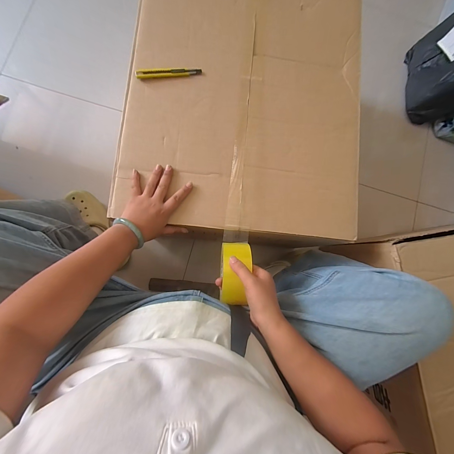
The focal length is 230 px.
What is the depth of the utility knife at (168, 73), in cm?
50.4
